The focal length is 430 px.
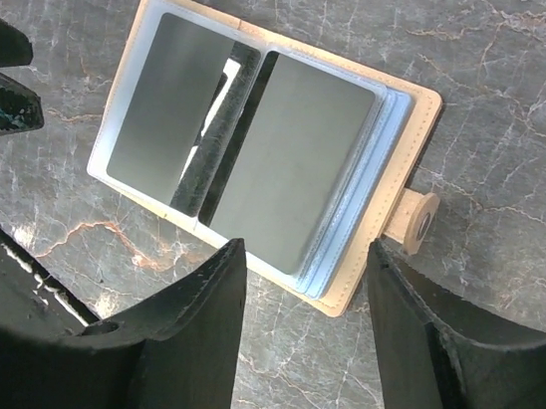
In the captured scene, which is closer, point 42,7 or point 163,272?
point 163,272

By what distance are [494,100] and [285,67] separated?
0.089 m

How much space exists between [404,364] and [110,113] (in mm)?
195

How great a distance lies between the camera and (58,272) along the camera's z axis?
260 mm

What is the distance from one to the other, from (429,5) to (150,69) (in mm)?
134

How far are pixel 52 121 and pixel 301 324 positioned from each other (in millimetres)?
186

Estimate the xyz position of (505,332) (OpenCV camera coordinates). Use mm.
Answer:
(39, 21, 68)

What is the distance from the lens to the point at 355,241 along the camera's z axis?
0.588ft

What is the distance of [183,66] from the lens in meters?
0.210

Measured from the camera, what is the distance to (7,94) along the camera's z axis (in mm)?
149

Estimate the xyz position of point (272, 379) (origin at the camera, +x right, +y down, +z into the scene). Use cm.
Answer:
(0.0, 8.2, 20.3)

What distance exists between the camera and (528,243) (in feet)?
0.516

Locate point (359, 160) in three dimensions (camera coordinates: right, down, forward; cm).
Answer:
(3.6, -1.8, 17.7)

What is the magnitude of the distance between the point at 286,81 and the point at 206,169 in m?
0.056

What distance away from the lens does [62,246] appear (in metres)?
0.259

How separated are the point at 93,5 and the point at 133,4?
0.092 ft

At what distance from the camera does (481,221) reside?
16.4 centimetres

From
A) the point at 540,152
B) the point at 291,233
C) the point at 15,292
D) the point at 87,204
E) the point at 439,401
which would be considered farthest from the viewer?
the point at 15,292

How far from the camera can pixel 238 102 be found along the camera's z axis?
200 millimetres

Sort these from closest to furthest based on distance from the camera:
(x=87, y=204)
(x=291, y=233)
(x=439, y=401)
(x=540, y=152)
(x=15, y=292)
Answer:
(x=439, y=401) → (x=540, y=152) → (x=291, y=233) → (x=87, y=204) → (x=15, y=292)

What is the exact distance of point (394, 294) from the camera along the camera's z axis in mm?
99

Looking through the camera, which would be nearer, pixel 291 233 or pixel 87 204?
pixel 291 233

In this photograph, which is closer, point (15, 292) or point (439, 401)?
point (439, 401)
